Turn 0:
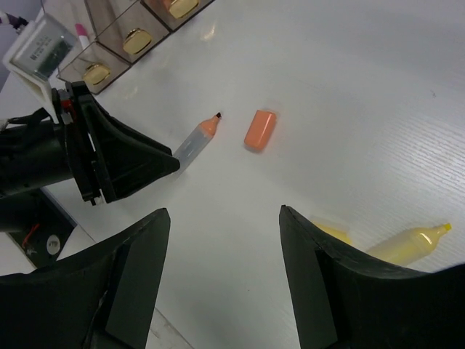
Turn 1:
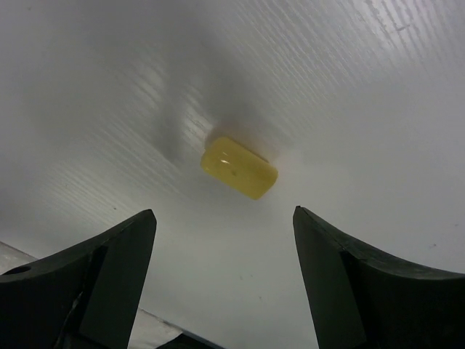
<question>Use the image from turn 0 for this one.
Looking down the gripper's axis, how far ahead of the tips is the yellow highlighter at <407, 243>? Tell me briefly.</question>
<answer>2.9 cm in the pointing direction.</answer>
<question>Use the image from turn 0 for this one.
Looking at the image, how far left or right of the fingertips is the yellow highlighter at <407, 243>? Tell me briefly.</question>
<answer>Around 15.1 cm right.</answer>
